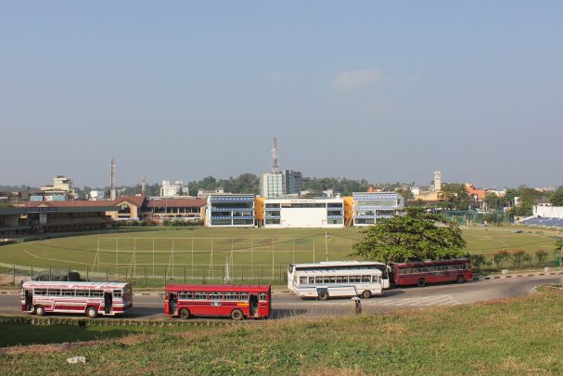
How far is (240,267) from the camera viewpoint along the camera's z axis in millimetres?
62777

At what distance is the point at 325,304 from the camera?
42.6 m

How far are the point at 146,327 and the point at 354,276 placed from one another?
17.6 meters

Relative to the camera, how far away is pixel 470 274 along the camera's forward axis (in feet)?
174

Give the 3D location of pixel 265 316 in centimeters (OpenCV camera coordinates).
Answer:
(-100, 796, 3694)

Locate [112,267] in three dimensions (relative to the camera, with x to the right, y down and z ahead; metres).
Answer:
(-18.80, 8.88, 65.23)

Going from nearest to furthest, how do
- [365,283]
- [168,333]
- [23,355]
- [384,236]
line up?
[23,355], [168,333], [365,283], [384,236]

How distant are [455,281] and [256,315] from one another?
22.7 metres

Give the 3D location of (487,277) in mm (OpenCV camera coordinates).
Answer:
(19273, 8329, 56300)

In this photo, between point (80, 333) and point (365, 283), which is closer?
point (80, 333)

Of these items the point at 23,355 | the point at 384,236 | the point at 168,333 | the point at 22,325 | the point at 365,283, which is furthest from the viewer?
the point at 384,236

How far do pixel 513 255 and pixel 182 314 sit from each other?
4079cm

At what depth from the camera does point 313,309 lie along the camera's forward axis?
40.5m

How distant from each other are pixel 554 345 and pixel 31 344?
21838 millimetres

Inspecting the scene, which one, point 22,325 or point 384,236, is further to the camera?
point 384,236

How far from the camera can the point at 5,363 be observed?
2060 centimetres

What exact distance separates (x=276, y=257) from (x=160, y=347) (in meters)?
50.9

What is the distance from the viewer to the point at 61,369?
63.9ft

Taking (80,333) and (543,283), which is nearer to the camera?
(80,333)

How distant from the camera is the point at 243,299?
37.2 meters

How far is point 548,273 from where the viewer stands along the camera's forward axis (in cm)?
5698

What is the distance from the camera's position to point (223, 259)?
73609 millimetres

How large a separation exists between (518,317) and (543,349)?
22.0ft
